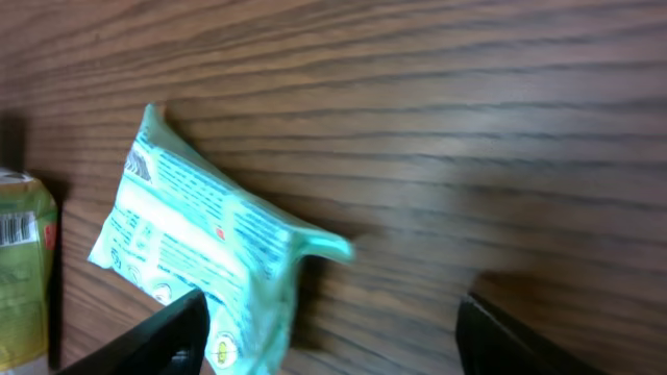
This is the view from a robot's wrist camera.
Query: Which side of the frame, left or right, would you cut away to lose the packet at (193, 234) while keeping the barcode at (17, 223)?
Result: right
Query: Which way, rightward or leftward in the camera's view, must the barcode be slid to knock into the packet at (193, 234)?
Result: rightward
